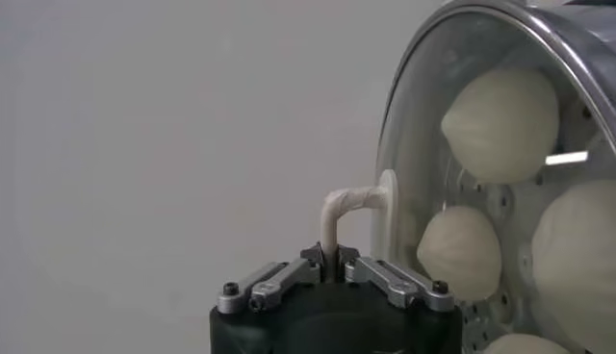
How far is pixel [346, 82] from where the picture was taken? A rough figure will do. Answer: 58cm
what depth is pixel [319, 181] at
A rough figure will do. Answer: 55cm
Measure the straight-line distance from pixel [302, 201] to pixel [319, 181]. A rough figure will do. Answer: 5cm
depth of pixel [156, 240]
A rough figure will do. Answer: 53cm
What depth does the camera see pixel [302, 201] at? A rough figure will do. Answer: 55cm
